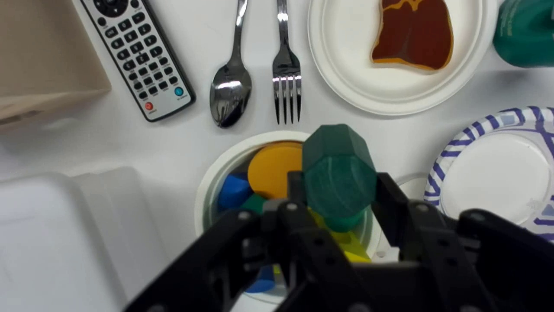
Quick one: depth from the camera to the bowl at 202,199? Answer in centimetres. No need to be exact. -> 26
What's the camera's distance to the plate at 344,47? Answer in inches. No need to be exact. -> 11
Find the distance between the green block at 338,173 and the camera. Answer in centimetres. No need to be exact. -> 15
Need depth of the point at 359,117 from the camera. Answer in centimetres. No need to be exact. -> 29
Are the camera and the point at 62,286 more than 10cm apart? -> yes
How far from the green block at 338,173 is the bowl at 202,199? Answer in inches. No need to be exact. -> 5
